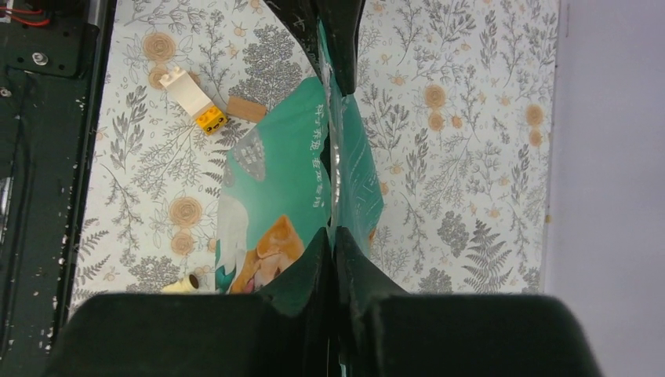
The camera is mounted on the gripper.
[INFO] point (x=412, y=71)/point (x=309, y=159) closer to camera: Point (x=309, y=159)
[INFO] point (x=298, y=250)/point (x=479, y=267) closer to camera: Point (x=298, y=250)
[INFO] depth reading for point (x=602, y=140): 53.9 cm
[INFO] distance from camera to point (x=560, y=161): 60.8 cm
